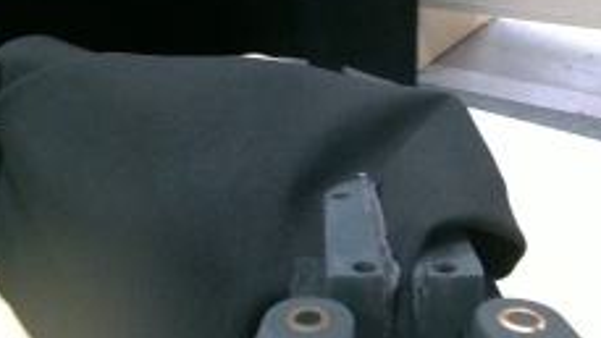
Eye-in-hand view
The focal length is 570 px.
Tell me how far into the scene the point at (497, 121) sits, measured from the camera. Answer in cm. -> The depth is 45.4 cm.
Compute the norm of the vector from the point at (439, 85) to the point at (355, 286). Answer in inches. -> I'd say 73.0 in.
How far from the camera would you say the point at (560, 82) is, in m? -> That's 1.705 m.
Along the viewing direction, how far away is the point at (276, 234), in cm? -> The camera is 11.5 cm from the point at (276, 234).
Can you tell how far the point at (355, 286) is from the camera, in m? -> Looks like 0.077 m.
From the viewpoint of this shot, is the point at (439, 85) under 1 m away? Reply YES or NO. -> NO
